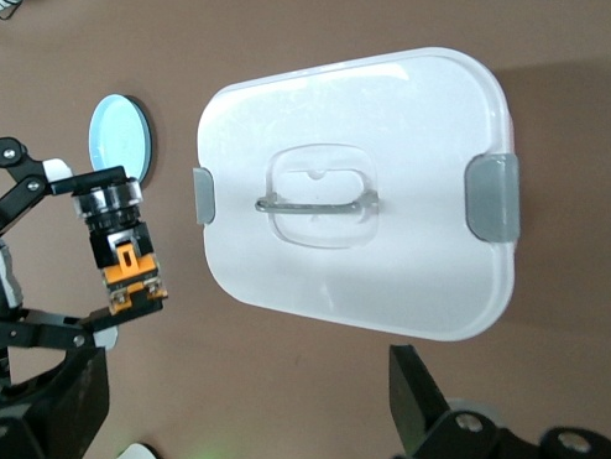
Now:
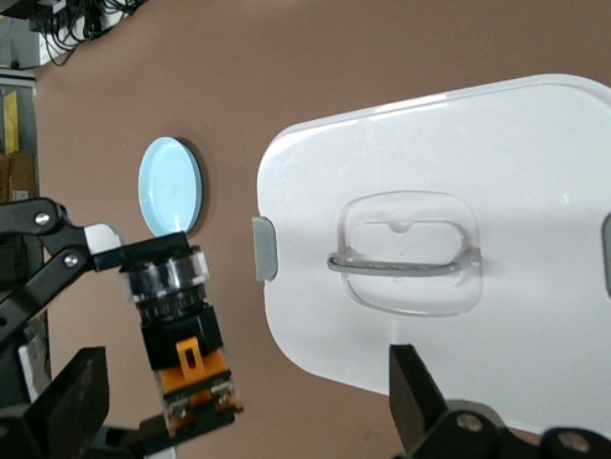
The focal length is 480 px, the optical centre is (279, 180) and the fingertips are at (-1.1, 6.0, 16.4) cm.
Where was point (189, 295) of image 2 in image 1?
[126, 213]
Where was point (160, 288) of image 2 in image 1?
[103, 207]
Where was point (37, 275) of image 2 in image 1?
[6, 197]
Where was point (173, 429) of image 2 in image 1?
[115, 310]
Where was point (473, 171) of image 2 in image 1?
[373, 127]
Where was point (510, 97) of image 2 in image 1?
[402, 65]
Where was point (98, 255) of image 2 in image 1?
[54, 183]
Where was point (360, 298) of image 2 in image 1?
[283, 236]
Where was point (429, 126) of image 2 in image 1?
[340, 89]
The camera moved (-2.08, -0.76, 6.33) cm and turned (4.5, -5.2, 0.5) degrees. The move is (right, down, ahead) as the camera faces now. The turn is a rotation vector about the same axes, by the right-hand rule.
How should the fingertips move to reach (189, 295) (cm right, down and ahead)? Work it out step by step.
Match in image 1: (126, 213)
Lens distortion: small
With the camera's turn undone = (126, 213) rotated by (-4.5, 5.2, -0.5) degrees = (172, 251)
Disparity in y = 251 − 295 = -44 px
Pixels from centre = 251 − 180 = 71 px
Depth = (focal length × move down − pixels from centre × move ahead) / disparity = (480 × (-0.76) − 71 × 6.33) / (-44) = (-364.8 − 449.43) / (-44) = -814.23 / (-44) = 18.5 cm
Right of the camera = (x − centre x) × depth / focal length = (189 − 279) × 18.5 / 480 = -3.5 cm
Down from the camera = (y − centre y) × depth / focal length = (295 − 180) × 18.5 / 480 = 4.4 cm
From the fingertips = (right, down, depth) − fingertips = (-3.5, 4.4, 18.5) − (-1.1, 6.0, 16.4) = (-2.4, -1.6, 2.1) cm
Between the fingers? no
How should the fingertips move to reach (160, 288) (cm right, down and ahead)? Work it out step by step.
Match in image 1: (103, 207)
Lens distortion: small
With the camera's turn undone = (103, 207) rotated by (-4.5, 5.2, -0.5) degrees = (150, 245)
Disparity in y = 245 − 288 = -43 px
Pixels from centre = 245 − 180 = 65 px
Depth = (focal length × move down − pixels from centre × move ahead) / disparity = (480 × (-0.76) − 65 × 6.33) / (-43) = (-364.8 − 411.45) / (-43) = -776.25 / (-43) = 18.1 cm
Right of the camera = (x − centre x) × depth / focal length = (160 − 279) × 18.1 / 480 = -4.5 cm
Down from the camera = (y − centre y) × depth / focal length = (288 − 180) × 18.1 / 480 = 4.1 cm
From the fingertips = (right, down, depth) − fingertips = (-4.5, 4.1, 18.1) − (-1.1, 6.0, 16.4) = (-3.4, -1.9, 1.7) cm
Between the fingers? no
